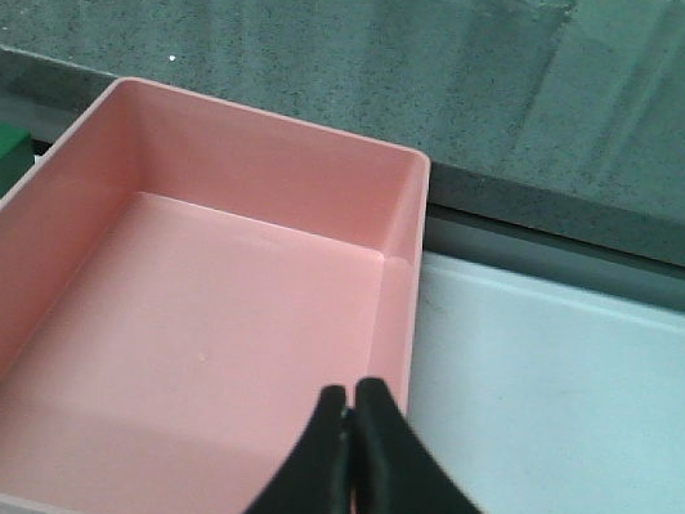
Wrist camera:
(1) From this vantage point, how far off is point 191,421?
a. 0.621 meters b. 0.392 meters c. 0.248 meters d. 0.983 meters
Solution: b.
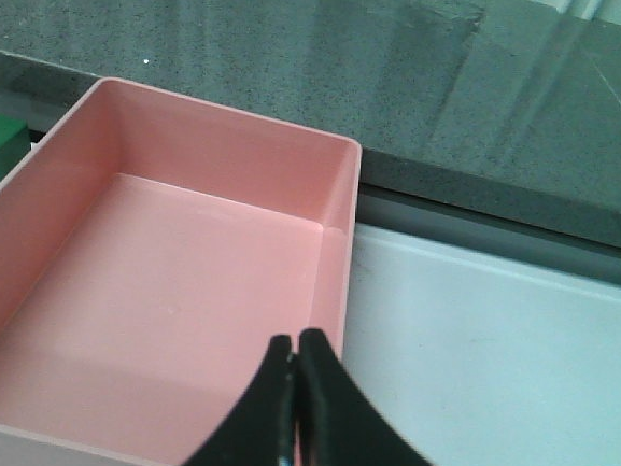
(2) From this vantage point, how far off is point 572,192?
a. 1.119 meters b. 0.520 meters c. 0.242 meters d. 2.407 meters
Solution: b.
